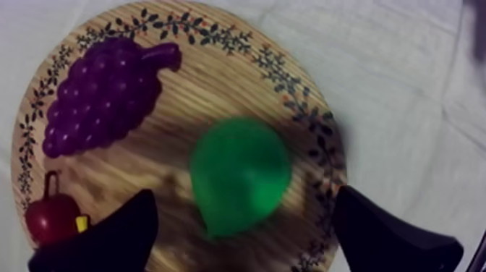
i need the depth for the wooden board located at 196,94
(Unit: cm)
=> 22 centimetres
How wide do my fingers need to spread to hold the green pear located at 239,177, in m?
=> 0.07 metres
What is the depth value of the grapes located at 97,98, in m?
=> 0.17 metres
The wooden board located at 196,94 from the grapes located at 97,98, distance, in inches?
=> 3 inches
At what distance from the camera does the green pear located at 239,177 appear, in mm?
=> 158 millimetres
